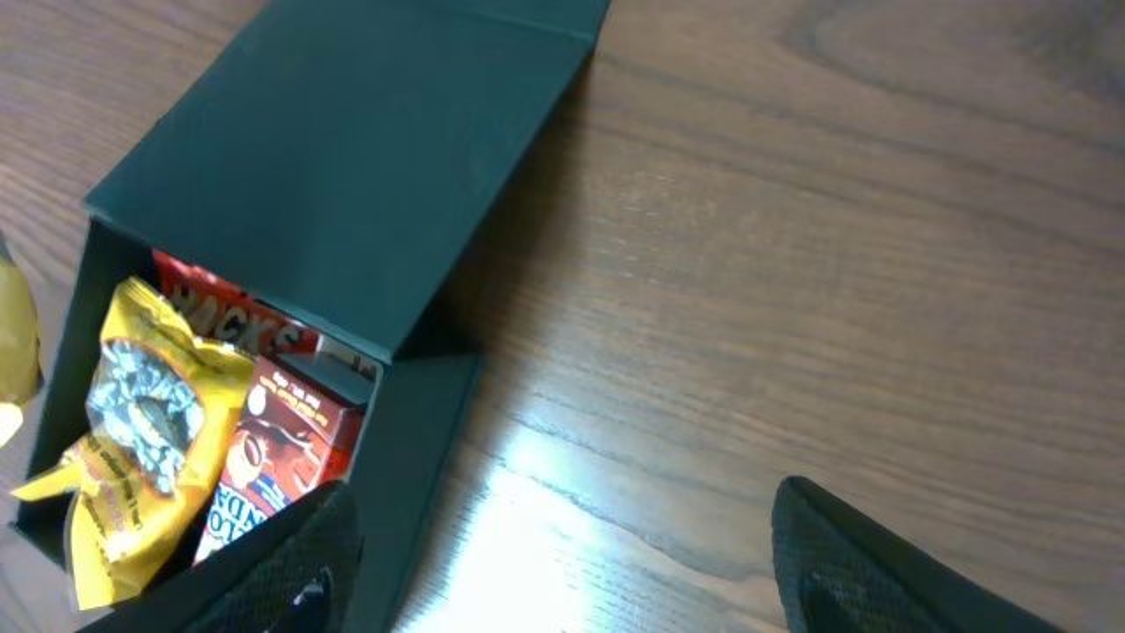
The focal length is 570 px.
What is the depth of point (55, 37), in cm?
42.1
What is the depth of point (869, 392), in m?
0.238
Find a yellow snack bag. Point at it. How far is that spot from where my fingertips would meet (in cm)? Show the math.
Where the fingertips would meet: pixel (555, 523), depth ~ 9.5 cm
Yellow snack bag: pixel (143, 465), depth ~ 29.9 cm
Forward = object depth - fingertip depth = 29.9 - 9.5 = 20.4 cm
Right of the fingertips ~ -21.8 cm
Down from the fingertips ~ 4.5 cm
Total distance = sqrt(forward**2 + right**2 + down**2) = sqrt(20.4**2 + (-21.8)**2 + 4.5**2) = 30.2 cm
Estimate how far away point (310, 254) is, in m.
0.248
